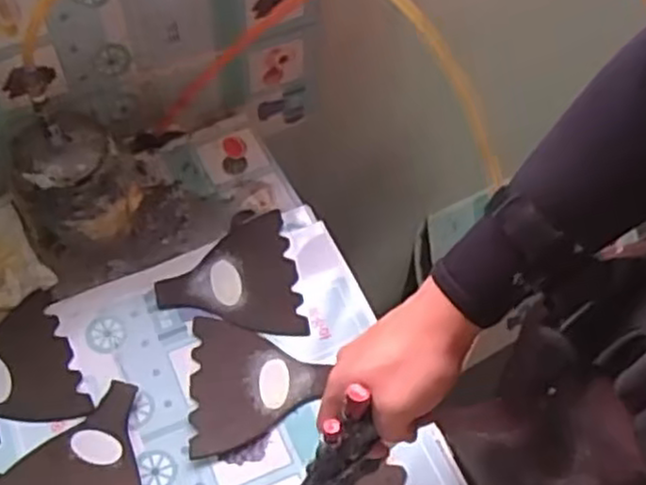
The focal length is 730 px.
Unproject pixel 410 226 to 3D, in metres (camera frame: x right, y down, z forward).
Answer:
(0.140, -0.024, 1.212)

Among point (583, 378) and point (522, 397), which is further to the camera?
point (522, 397)

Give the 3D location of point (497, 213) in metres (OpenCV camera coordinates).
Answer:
(0.102, -0.016, 0.442)

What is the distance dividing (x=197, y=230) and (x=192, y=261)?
3.5cm

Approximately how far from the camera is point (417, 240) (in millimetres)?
1247

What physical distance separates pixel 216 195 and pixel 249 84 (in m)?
0.138

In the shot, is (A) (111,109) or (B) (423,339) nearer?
(B) (423,339)

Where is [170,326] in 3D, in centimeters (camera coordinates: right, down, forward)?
(-14.3, 7.9, 67.8)

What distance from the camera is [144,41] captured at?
70.3cm

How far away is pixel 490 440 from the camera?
0.577m

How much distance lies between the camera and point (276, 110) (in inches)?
33.84

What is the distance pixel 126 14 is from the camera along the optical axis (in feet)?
2.199

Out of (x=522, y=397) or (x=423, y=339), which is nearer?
(x=423, y=339)

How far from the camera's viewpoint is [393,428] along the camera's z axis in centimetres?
46.5

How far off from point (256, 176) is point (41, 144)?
0.225 m

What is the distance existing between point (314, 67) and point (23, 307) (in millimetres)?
405

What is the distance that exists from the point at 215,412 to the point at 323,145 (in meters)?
0.430

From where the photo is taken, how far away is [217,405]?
2.093 ft

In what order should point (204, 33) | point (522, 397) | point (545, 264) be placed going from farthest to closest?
1. point (204, 33)
2. point (522, 397)
3. point (545, 264)

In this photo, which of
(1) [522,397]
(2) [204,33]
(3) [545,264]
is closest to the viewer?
(3) [545,264]

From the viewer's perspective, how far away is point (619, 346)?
1.387 feet

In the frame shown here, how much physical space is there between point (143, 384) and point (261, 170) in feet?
0.859

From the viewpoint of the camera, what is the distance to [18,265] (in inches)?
27.74
